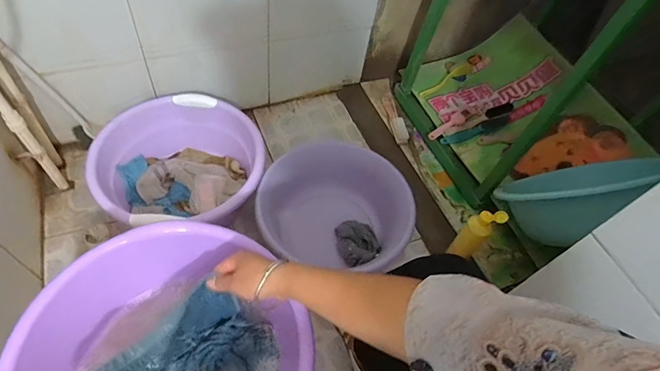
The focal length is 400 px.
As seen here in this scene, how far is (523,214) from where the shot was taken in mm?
914

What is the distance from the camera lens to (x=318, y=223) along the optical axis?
3.356 ft

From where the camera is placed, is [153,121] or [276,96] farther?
[276,96]

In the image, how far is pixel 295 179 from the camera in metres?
1.008

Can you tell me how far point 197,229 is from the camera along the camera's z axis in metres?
0.595

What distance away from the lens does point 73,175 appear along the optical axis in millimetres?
1052

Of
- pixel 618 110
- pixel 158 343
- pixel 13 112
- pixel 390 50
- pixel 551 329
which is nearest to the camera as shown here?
pixel 551 329

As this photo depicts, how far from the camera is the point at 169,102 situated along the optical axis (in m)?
1.031

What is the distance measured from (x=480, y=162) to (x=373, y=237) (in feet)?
1.287

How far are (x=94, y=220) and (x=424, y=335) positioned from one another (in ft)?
2.932

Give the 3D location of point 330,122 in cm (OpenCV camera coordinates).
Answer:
(0.1, -19.2, 123.3)

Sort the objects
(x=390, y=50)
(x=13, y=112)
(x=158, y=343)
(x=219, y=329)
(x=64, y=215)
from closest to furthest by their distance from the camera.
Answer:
(x=158, y=343), (x=219, y=329), (x=13, y=112), (x=64, y=215), (x=390, y=50)

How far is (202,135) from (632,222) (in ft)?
3.092

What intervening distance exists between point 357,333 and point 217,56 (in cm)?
90.2

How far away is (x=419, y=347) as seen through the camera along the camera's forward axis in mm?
363

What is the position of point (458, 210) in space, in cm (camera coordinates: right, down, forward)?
(34.3, 6.6, 108.0)

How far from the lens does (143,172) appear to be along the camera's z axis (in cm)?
102.6

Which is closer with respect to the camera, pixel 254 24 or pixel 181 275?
pixel 181 275

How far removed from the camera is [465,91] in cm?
125.9

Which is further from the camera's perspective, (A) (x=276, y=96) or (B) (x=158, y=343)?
(A) (x=276, y=96)

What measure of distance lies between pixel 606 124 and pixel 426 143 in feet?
1.618

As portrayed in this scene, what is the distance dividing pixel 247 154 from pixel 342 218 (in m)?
0.296

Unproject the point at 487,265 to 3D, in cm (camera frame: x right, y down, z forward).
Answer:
(38.9, 19.7, 100.3)
